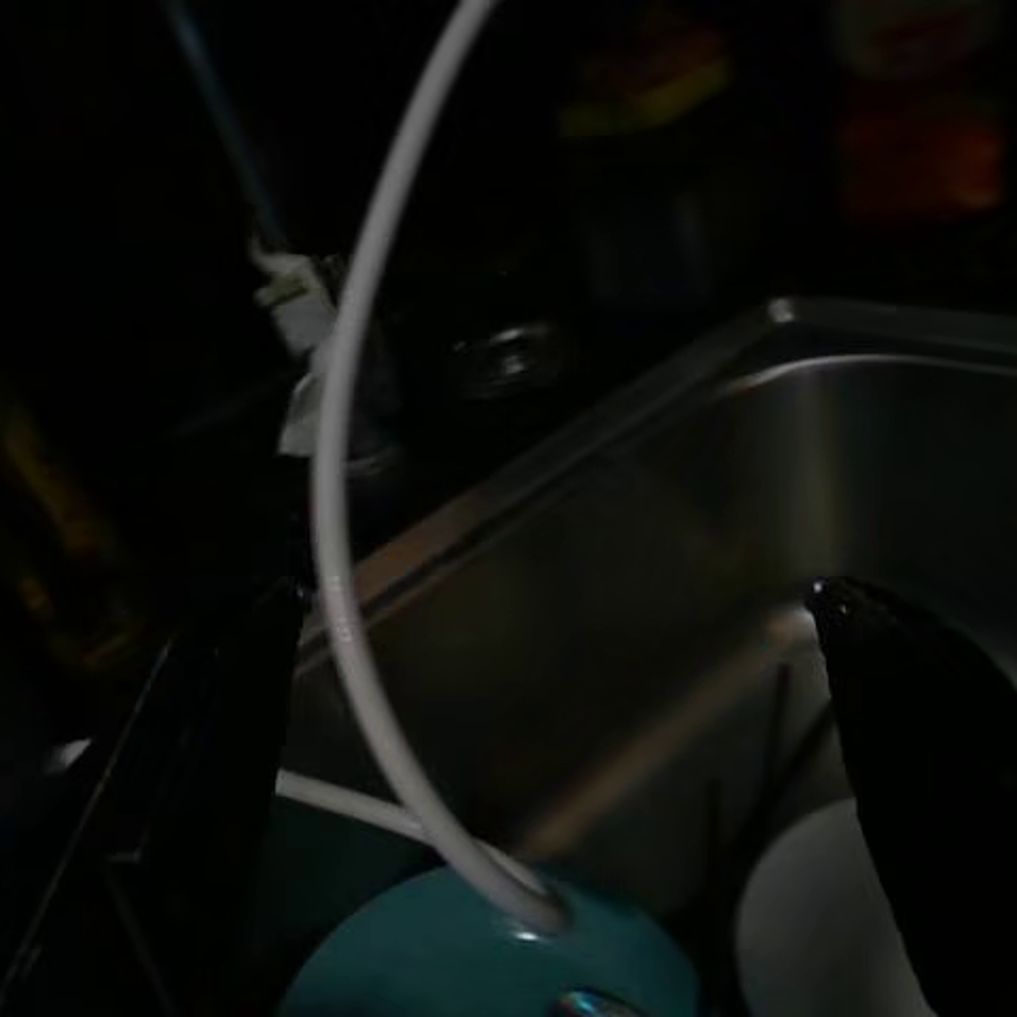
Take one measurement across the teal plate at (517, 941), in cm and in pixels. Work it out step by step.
Actual span ~ 16.6 cm
Opposite edges: (323, 941), (672, 941)
Apparent span = 672 - 323 = 349 px
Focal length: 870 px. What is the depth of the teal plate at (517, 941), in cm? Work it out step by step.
Distance = focal length * actual span / apparent span = 870 * 16.6 / 349 = 41.4 cm
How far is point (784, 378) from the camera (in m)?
0.476
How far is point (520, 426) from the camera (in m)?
0.440
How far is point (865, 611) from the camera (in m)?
0.094
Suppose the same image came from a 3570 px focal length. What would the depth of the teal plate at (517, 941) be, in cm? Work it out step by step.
Distance = focal length * actual span / apparent span = 3570 * 16.6 / 349 = 169.8 cm
